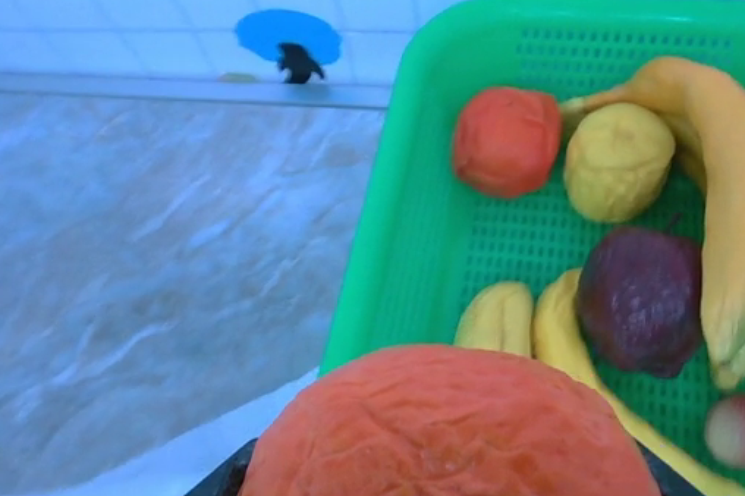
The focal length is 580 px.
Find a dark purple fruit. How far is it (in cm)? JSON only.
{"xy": [638, 292], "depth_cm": 29.5}
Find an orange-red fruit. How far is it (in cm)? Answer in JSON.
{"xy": [446, 479], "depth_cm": 7.0}
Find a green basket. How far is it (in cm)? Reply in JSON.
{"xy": [433, 241], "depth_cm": 36.4}
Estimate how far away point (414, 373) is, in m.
0.082
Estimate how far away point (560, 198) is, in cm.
39.7
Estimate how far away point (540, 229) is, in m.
0.390
